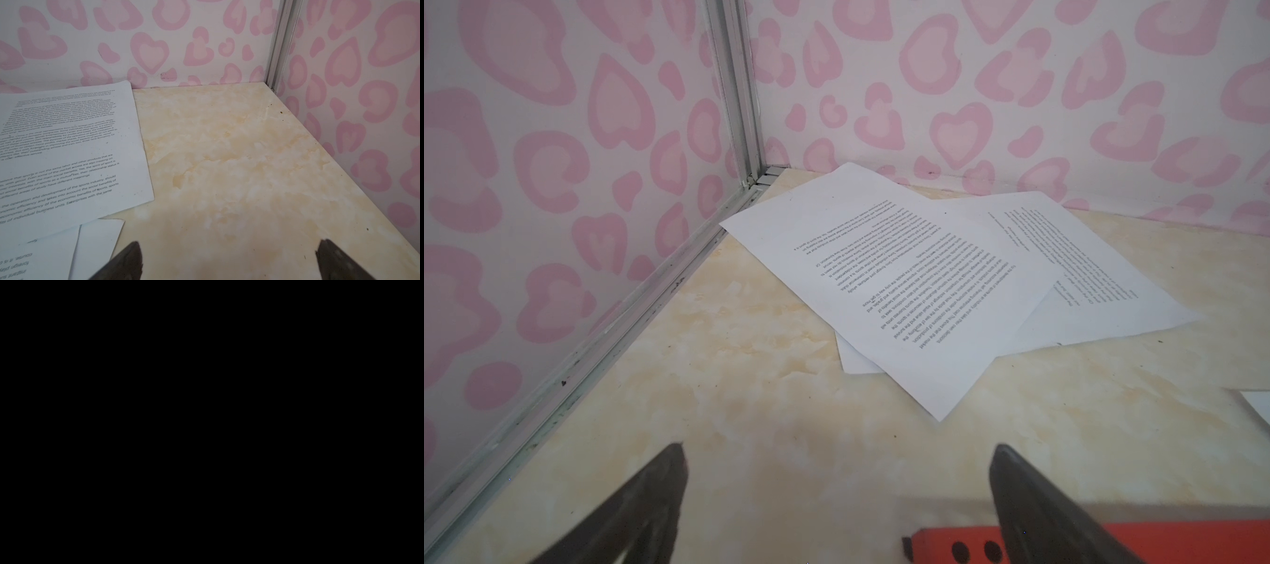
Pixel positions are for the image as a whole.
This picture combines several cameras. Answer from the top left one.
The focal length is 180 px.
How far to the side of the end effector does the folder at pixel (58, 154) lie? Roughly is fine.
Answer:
About 23 centimetres left.
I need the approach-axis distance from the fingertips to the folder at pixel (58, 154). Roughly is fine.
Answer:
Approximately 15 centimetres.
